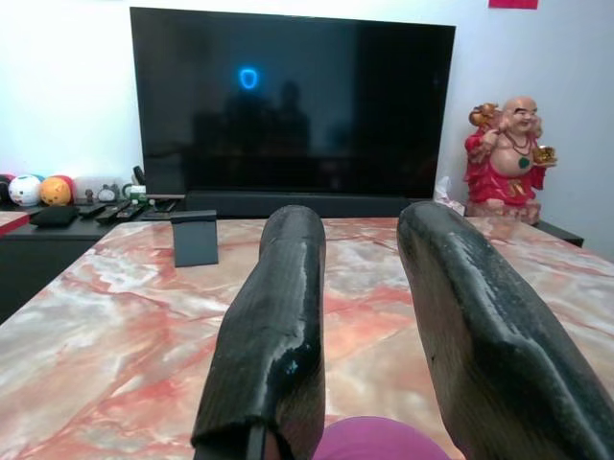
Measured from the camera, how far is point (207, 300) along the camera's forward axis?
1.598 ft

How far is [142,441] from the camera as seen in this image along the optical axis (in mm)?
285

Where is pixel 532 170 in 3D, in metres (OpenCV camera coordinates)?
(0.842, -0.217, 1.416)

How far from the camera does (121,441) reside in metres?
0.28

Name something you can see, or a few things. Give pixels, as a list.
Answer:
- black TV [289, 106]

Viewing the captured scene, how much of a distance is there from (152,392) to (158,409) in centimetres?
2.4

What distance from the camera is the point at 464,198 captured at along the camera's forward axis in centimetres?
163.8

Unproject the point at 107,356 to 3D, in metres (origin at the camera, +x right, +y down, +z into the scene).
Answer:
(-0.198, 0.128, 0.376)

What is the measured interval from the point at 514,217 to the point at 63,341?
1.45m

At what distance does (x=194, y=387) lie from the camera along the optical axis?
339 mm

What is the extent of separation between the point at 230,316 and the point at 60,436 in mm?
315

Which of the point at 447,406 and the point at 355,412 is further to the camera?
the point at 355,412

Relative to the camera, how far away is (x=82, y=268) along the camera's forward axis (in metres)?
0.57

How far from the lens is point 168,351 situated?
388 mm

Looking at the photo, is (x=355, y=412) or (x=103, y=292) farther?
(x=103, y=292)

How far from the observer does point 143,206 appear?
141.3 cm

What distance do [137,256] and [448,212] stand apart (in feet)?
2.03

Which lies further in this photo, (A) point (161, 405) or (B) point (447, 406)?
(A) point (161, 405)
